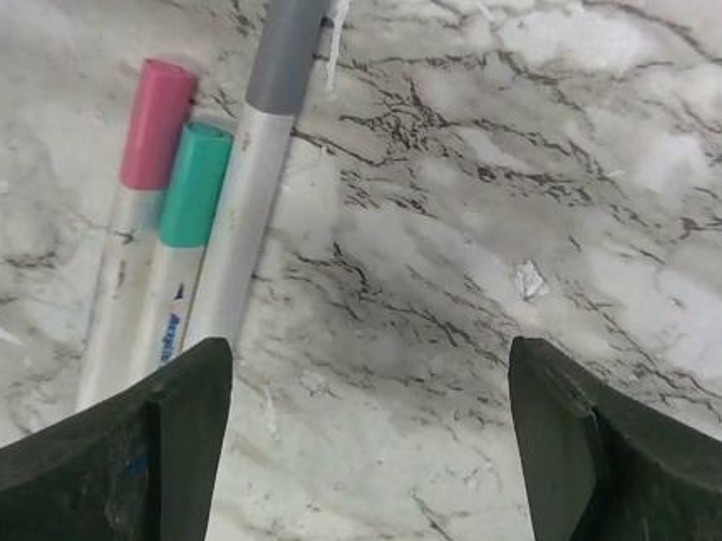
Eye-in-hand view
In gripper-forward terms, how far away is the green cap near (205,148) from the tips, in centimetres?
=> 4.5 centimetres
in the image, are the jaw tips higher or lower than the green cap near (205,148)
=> lower
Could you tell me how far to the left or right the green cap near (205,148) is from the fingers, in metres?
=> left 0.040 metres
